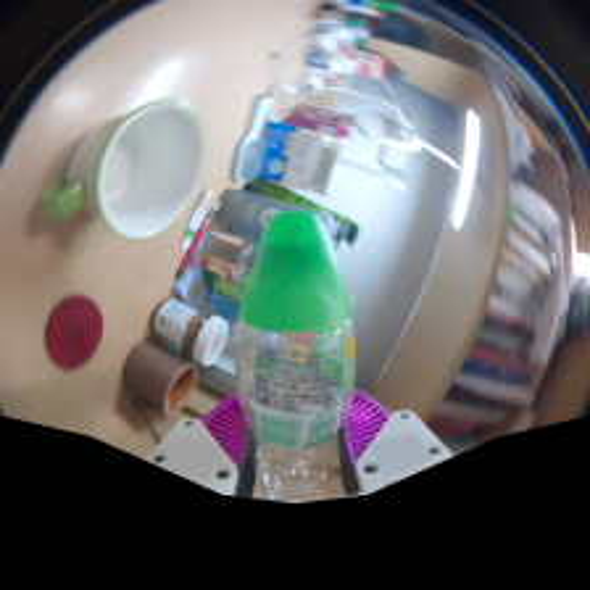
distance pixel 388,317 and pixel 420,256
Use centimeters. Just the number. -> 19.9
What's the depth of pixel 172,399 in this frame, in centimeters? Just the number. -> 31.6
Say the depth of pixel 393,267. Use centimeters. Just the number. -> 60.5
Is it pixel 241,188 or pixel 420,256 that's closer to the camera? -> pixel 241,188
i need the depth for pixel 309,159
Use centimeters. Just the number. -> 38.1
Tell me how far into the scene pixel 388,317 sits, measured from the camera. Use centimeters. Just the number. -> 62.2
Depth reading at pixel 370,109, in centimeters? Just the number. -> 51.2
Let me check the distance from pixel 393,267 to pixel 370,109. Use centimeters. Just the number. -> 51.2
